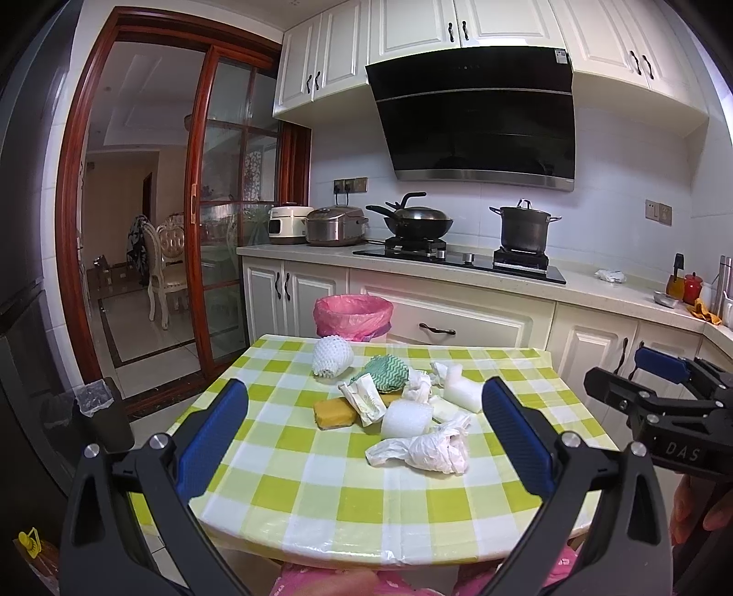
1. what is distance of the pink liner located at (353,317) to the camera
roughly 31.3 in
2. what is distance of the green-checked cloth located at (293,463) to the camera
roughly 14.0 in
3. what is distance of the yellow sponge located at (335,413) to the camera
roughly 17.4 in
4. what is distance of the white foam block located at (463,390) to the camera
roughly 19.7 in
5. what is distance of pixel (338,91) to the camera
roughly 44.9 in
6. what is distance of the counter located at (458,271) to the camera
roughly 32.1 in
